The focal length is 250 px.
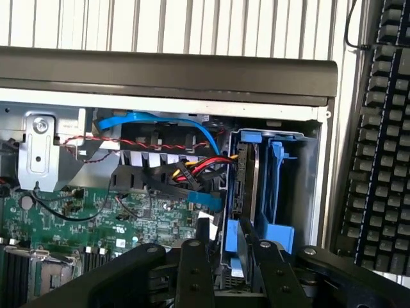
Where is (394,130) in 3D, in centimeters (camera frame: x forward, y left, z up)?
(31.0, -23.6, 3.3)

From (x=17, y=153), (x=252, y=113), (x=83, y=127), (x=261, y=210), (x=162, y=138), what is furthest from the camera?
(x=17, y=153)

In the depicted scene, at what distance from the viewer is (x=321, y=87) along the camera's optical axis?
0.607 ft

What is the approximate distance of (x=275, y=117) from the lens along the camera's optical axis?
0.19 metres

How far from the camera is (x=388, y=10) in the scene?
0.31 meters

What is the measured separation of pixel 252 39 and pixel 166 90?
0.23m

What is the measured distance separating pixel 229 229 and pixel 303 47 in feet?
0.95

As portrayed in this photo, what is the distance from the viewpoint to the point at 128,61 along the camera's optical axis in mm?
199

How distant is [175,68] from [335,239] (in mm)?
305

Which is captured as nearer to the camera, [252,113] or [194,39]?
[252,113]

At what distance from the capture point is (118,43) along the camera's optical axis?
0.38m

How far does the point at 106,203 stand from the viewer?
1.197ft

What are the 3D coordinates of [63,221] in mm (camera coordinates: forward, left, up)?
(371, 211, -95)

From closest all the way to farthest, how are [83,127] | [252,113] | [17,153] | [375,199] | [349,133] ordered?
[252,113] < [83,127] < [17,153] < [375,199] < [349,133]

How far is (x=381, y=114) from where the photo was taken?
31.7 cm

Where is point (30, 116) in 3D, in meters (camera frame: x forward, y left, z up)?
(0.284, 0.198, 0.045)

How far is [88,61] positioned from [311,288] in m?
0.21

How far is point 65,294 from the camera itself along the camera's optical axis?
0.233 feet

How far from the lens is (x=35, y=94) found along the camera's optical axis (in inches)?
8.22

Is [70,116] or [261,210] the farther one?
[70,116]

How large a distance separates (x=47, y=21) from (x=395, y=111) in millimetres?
510

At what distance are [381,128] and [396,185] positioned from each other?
0.07 m

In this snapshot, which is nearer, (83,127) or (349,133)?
(83,127)
